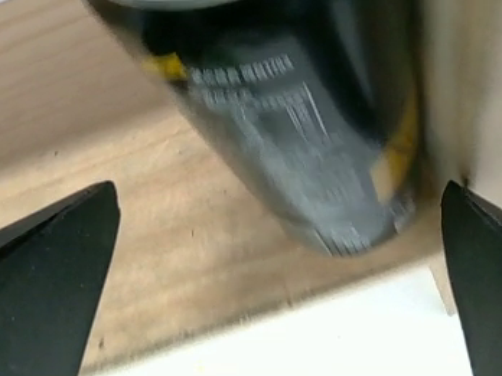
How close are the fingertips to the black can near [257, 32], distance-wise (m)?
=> The fingertips are 0.074m from the black can near [257, 32].
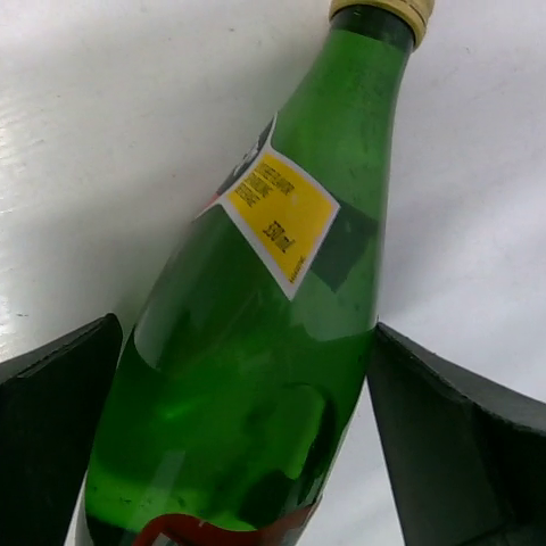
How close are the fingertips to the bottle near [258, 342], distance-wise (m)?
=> The fingertips are 0.047m from the bottle near [258, 342].
